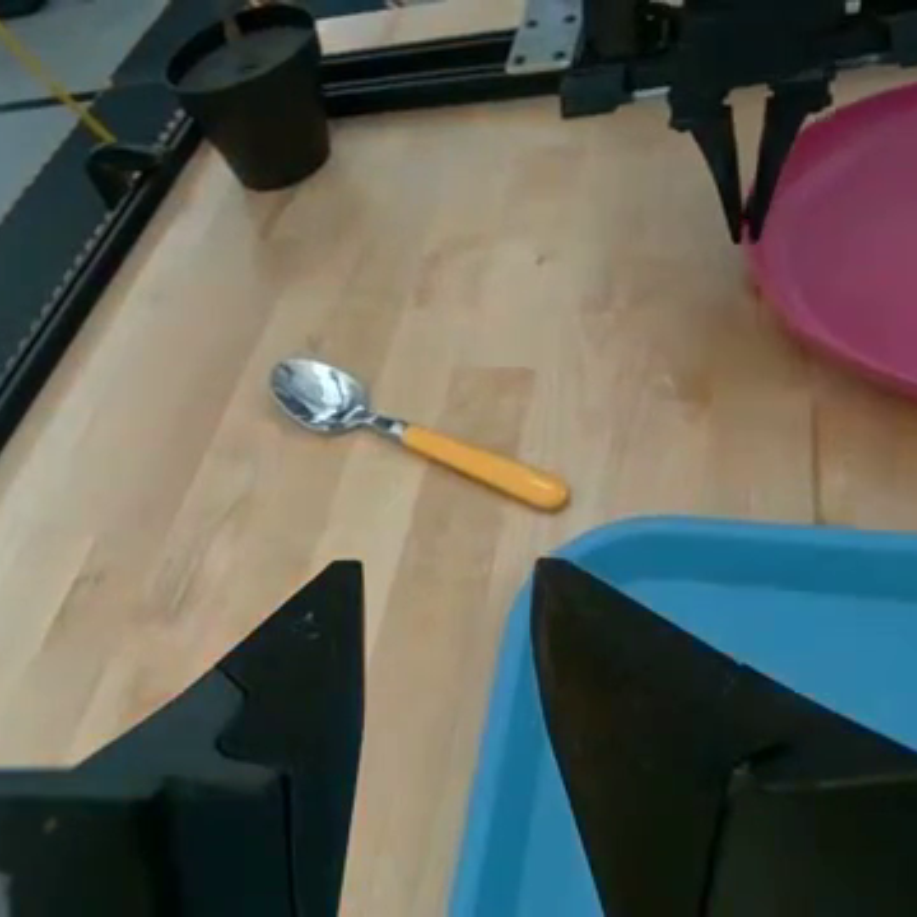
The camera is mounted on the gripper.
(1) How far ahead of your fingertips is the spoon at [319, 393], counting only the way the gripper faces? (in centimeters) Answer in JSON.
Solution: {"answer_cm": 36}
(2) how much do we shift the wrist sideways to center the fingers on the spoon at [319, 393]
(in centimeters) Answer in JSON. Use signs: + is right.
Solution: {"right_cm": -4}
